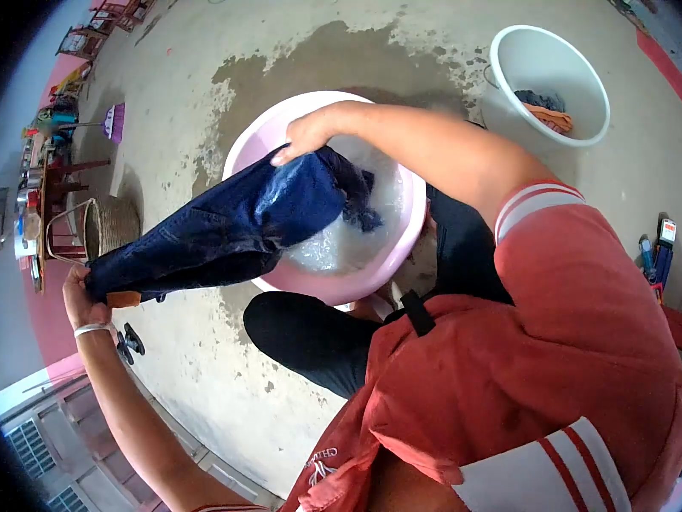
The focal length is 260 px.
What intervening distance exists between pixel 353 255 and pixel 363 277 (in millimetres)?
100

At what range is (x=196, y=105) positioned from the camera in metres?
0.931

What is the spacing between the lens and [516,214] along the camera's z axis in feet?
0.523

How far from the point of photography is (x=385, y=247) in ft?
2.389

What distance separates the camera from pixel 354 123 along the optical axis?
0.899ft

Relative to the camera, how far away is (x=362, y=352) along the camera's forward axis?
0.443m

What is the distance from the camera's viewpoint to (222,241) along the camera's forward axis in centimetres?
42.7

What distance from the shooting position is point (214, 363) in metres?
1.064

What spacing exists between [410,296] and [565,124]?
2.141 ft

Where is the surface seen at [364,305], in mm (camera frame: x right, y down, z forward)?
(68, 148, 772)

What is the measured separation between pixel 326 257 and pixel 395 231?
215mm

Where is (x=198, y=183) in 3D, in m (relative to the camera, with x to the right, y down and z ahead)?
(-0.630, -0.315, 0.997)

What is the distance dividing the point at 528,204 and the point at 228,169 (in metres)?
0.745

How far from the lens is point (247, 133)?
0.661 m

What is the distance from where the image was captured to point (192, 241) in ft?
1.193

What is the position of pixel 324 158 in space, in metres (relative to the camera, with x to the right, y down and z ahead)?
(-0.028, -0.154, 0.396)
